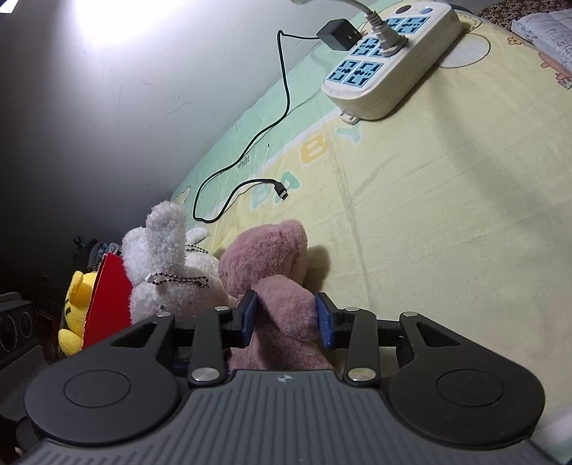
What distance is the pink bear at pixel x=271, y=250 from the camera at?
About 153 millimeters.
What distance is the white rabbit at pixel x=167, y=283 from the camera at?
About 160 millimeters.
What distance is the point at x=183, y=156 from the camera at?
About 638 millimeters.
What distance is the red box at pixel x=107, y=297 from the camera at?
About 235 millimeters.
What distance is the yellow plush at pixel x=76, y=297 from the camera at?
About 210 millimeters.
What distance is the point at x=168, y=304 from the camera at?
About 154 millimeters.
